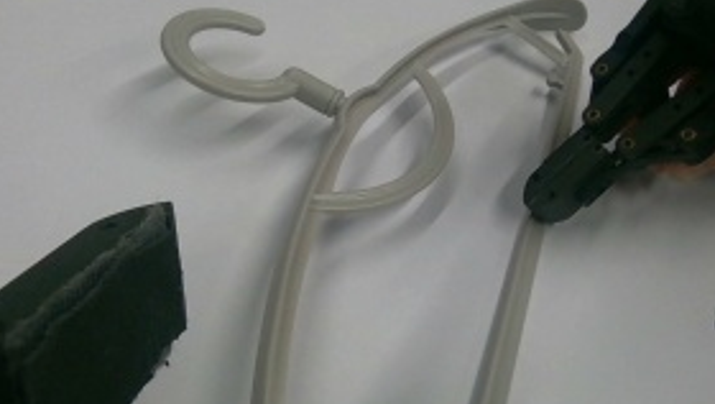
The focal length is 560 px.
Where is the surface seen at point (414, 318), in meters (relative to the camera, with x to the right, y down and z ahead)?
(0.022, 0.044, 0.210)

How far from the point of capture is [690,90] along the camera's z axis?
0.676 feet

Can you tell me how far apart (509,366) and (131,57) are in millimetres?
238

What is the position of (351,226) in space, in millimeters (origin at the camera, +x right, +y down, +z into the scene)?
(-2, 10, 237)

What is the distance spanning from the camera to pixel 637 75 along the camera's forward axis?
0.220 metres

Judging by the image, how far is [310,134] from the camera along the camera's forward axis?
0.275m

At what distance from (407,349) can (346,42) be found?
0.670 ft

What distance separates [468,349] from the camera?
204 mm

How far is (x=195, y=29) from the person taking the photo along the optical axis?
293 millimetres

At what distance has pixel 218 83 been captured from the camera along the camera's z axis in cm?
26.3

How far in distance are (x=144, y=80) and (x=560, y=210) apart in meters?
0.211

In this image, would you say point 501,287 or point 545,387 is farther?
point 501,287

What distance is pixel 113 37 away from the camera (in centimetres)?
30.5

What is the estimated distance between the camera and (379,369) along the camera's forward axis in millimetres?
194

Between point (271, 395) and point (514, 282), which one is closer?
point (271, 395)

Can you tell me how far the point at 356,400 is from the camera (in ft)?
0.610

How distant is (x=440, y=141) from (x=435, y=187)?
2.7 cm

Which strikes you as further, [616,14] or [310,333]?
[616,14]

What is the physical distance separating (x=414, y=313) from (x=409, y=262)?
0.024 metres

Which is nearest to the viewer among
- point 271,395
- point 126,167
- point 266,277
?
point 271,395

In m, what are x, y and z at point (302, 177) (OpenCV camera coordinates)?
(-0.024, -0.011, 0.253)

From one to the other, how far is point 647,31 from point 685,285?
0.372ft

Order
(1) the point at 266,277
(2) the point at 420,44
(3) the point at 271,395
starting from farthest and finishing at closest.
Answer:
(2) the point at 420,44 > (1) the point at 266,277 > (3) the point at 271,395
